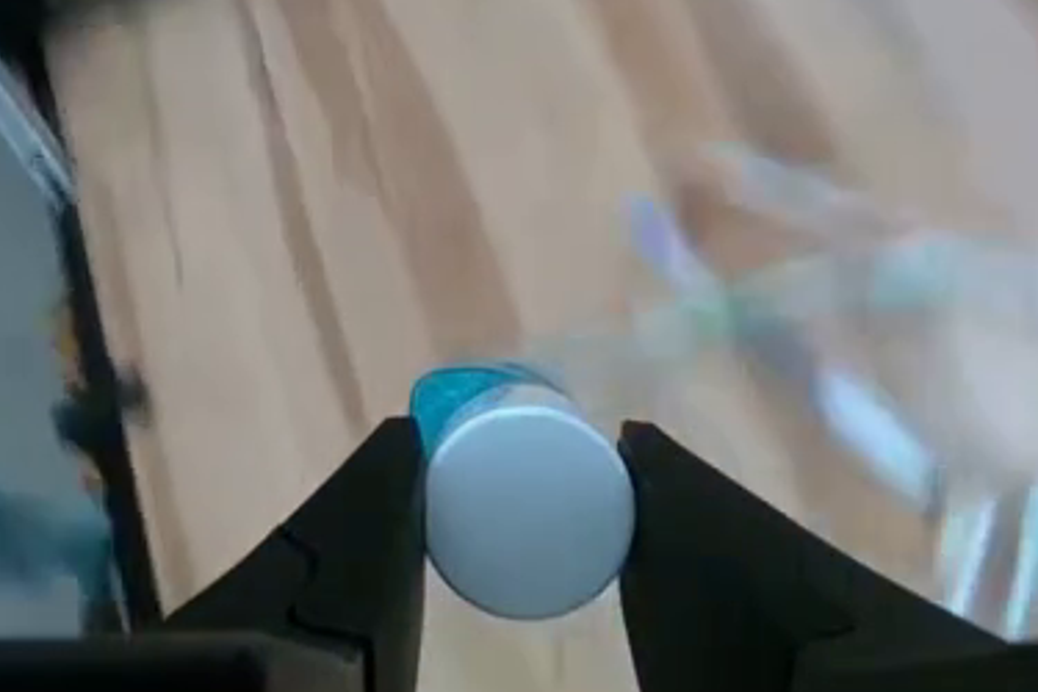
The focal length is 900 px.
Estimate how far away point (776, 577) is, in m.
0.07
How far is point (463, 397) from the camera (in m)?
0.11
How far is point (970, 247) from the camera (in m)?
0.38
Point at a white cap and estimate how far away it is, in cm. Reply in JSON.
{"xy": [527, 477], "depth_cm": 9.0}
